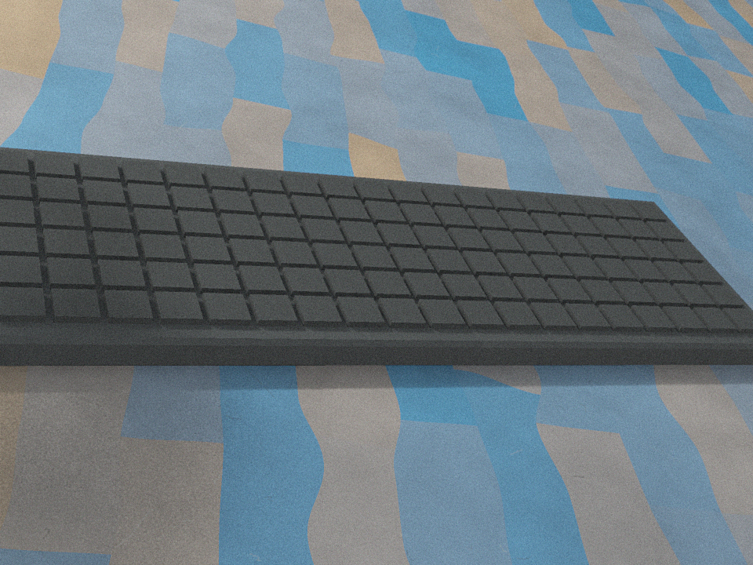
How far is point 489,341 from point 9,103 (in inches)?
10.45

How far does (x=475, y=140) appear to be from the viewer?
62.5 centimetres

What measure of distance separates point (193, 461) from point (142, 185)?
148mm

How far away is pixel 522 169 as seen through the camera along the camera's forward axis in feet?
2.00

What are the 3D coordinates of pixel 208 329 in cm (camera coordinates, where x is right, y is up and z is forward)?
(-6.4, -1.8, 38.5)

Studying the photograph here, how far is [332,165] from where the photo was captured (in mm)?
547

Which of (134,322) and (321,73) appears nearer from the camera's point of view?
(134,322)

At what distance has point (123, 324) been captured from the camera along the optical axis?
0.37 metres

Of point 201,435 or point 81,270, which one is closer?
point 201,435

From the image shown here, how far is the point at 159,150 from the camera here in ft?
1.66

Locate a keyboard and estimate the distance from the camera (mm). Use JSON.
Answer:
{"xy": [341, 271], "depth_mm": 436}

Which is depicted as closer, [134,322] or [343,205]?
[134,322]

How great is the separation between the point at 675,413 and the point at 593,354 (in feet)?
0.15

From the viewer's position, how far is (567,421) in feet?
1.40

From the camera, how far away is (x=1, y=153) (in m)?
0.43

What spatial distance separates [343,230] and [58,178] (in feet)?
0.42

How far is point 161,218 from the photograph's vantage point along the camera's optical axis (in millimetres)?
429

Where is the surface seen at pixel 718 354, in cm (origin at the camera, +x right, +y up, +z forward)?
(16.4, -3.4, 48.7)
